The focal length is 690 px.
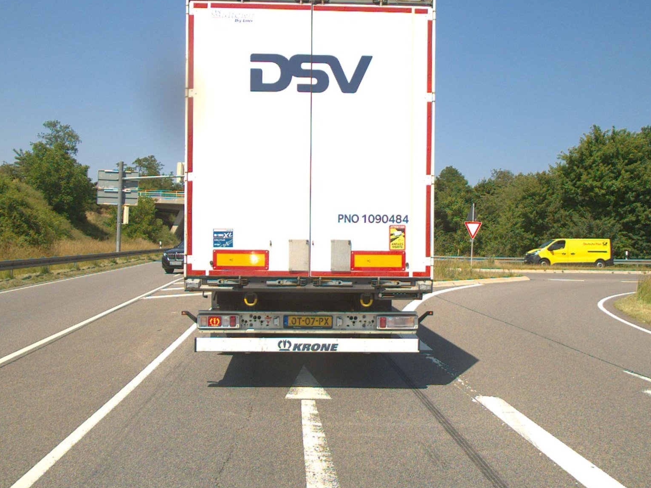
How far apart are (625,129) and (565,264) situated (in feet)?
66.5

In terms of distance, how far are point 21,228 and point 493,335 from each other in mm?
28948

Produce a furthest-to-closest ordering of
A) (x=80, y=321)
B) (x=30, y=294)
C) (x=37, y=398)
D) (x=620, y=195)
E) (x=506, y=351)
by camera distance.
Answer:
(x=620, y=195) > (x=30, y=294) > (x=80, y=321) > (x=506, y=351) > (x=37, y=398)

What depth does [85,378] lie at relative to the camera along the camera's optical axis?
7536mm

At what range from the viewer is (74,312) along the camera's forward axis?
14334mm

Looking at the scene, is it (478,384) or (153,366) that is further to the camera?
(153,366)

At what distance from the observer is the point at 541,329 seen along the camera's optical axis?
12805 mm

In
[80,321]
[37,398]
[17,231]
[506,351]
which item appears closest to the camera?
[37,398]

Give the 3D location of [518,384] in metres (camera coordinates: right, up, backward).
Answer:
(2.18, -1.51, -7.82)

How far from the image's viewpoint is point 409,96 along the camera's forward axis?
24.5ft

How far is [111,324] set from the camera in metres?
12.3

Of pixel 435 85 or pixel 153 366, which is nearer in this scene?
pixel 435 85

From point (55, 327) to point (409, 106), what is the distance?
25.3 ft

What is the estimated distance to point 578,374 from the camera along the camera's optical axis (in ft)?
27.5

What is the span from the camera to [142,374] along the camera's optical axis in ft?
25.3

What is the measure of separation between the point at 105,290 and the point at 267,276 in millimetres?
14774

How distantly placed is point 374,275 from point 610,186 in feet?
162

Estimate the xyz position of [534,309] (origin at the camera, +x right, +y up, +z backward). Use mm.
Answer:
(5159, -1548, -17041)

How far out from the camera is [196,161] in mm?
7040

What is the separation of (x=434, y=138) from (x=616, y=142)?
49619mm

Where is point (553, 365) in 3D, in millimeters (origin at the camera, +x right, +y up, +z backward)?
(2954, -1497, -8970)

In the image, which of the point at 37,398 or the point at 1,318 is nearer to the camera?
the point at 37,398

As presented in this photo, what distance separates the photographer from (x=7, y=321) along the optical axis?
12.6 meters
